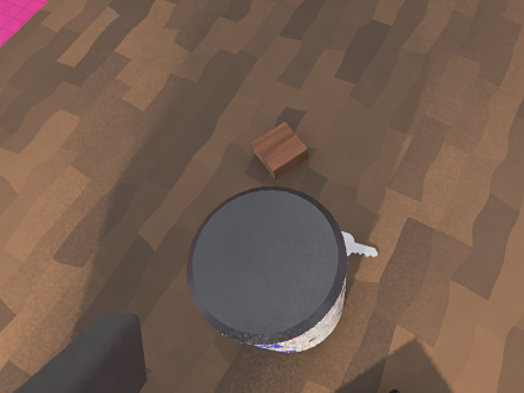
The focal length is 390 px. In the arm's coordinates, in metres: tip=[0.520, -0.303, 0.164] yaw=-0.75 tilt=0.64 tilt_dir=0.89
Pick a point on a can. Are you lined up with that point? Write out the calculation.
Can: at (269, 269)
Going straight down, the gripper lands at: (344, 358)
Offset right in the image ≈ -0.033 m
Offset up in the image ≈ 0.036 m
Image right, in the arm's axes = (cos(yaw), sin(yaw)) = (cos(-0.75), sin(-0.75)) = (0.732, -0.682)
Image up, in the arm's axes = (-sin(yaw), cos(yaw)) = (0.682, 0.732)
Move = offset right · image right + offset up · image up = -0.033 · (0.732, -0.682) + 0.036 · (0.682, 0.732) = (0.000, 0.049) m
New position = tip + move = (0.520, -0.303) + (0.000, 0.049) = (0.520, -0.254) m
Distance to move = √(0.000² + 0.049²) = 0.049 m
Lined up (within 0.02 m)? 0.049 ≥ 0.02, so no
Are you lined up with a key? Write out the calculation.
Key: at (358, 247)
Going straight down, the gripper lands at: (344, 358)
Offset right in the image ≈ 0.013 m
Offset up in the image ≈ 0.076 m
Image right, in the arm's axes = (cos(yaw), sin(yaw)) = (cos(-0.75), sin(-0.75)) = (0.732, -0.682)
Image up, in the arm's axes = (-sin(yaw), cos(yaw)) = (0.682, 0.732)
Move = offset right · image right + offset up · image up = 0.013 · (0.732, -0.682) + 0.076 · (0.682, 0.732) = (0.061, 0.047) m
New position = tip + move = (0.520, -0.303) + (0.061, 0.047) = (0.581, -0.256) m
Distance to move = √(0.061² + 0.047²) = 0.077 m
Lined up (within 0.02 m)? 0.077 ≥ 0.02, so no
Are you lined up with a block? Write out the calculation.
Block: at (280, 150)
Going straight down, the gripper lands at: (344, 358)
Offset right in the image ≈ -0.046 m
Offset up in the image ≈ 0.152 m
Image right, in the arm's axes = (cos(yaw), sin(yaw)) = (cos(-0.75), sin(-0.75)) = (0.732, -0.682)
Image up, in the arm's axes = (-sin(yaw), cos(yaw)) = (0.682, 0.732)
Move = offset right · image right + offset up · image up = -0.046 · (0.732, -0.682) + 0.152 · (0.682, 0.732) = (0.070, 0.143) m
New position = tip + move = (0.520, -0.303) + (0.070, 0.143) = (0.590, -0.160) m
Distance to move = √(0.070² + 0.143²) = 0.159 m
Lined up (within 0.02 m)? 0.159 ≥ 0.02, so no
